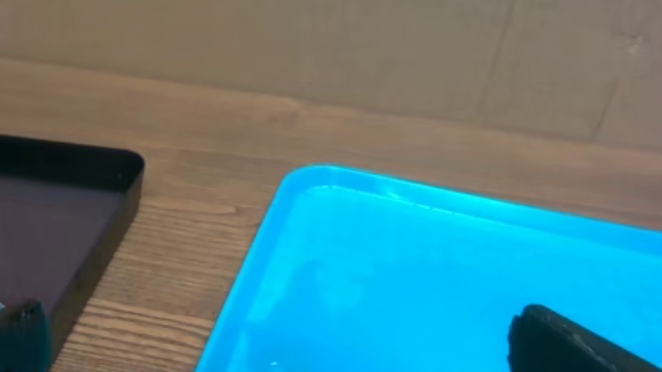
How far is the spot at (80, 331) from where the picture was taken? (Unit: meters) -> It's about 0.276 meters away.
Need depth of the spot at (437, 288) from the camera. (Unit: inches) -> I'd say 14.0 inches.
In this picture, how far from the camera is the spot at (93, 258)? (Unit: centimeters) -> I'd say 29.0 centimeters.
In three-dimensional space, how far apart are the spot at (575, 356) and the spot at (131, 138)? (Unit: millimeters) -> Around 465 millimeters, point to point.
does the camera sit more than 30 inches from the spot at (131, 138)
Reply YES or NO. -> NO.
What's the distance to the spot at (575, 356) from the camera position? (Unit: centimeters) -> It's 8.1 centimeters away.
